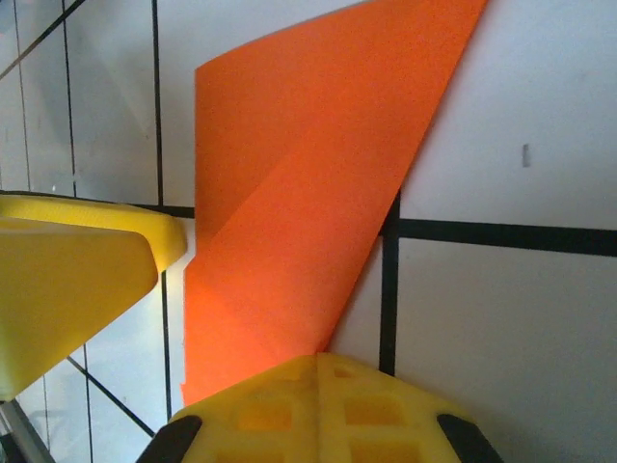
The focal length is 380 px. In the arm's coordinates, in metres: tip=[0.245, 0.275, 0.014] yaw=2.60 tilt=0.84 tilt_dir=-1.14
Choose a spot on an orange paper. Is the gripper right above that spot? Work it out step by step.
Orange paper: at (315, 113)
Where the gripper would land: (326, 371)
Offset right in the picture ≈ 0.005 m (as if seen from straight overhead; perspective puts the point's pixel left of the landing spot)
Offset up in the picture ≈ 0.062 m
Picture right, in the arm's axes = (cos(yaw), sin(yaw)) = (cos(2.60), sin(2.60)) = (-0.857, 0.516)
Picture up, in the arm's axes = (-sin(yaw), cos(yaw)) = (-0.516, -0.857)
Move = offset right × picture right + offset up × picture up = 0.005 × (-0.857, 0.516) + 0.062 × (-0.516, -0.857) = (-0.036, -0.051) m
New position = tip + move = (0.245, 0.275) + (-0.036, -0.051) = (0.209, 0.224) m
Length of the move = √((-0.036)² + (-0.051)²) = 0.062 m
Lined up (within 0.02 m)? 0.062 ≥ 0.02, so no
